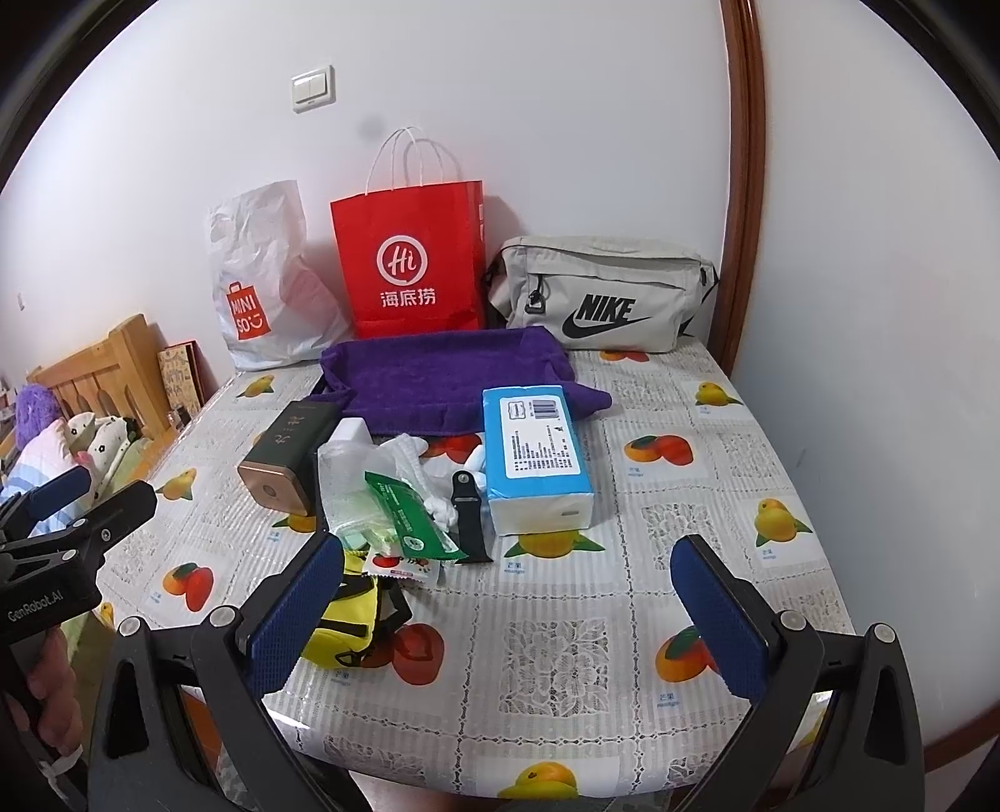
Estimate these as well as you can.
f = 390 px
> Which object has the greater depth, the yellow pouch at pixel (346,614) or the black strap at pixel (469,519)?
My answer is the black strap.
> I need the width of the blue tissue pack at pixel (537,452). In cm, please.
Just about 8.8 centimetres.
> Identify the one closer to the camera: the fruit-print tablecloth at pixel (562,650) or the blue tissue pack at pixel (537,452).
The fruit-print tablecloth is nearer.
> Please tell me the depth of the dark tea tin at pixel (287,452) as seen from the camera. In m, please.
Roughly 0.345 metres from the viewpoint.
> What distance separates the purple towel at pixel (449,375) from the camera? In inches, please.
22.0 inches.
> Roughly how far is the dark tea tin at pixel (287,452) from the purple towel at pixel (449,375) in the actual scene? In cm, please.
27.4 centimetres
